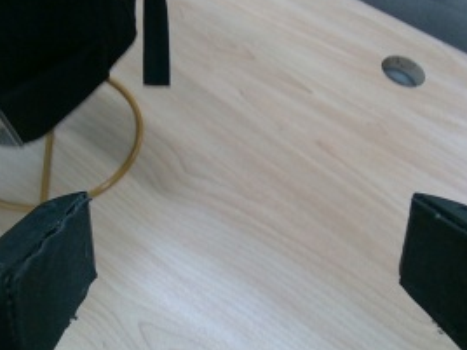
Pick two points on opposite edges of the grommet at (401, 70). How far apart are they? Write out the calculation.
Physical size ≈ 5.0 cm
Edge pixels: (385, 57), (421, 85)
Size in pixels = √((421 − 385)² + (85 − 57)²) = 46 px
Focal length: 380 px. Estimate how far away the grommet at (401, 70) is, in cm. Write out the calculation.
Depth = focal length × physical size ÷ size in pixels = 380 × 5.0 ÷ 46 = 41.3 cm
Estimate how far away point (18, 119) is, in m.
0.17
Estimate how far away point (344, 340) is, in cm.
26.6
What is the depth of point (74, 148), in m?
0.32
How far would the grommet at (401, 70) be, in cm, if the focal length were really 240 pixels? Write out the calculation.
Depth = focal length × physical size ÷ size in pixels = 240 × 5.0 ÷ 46 = 26.1 cm
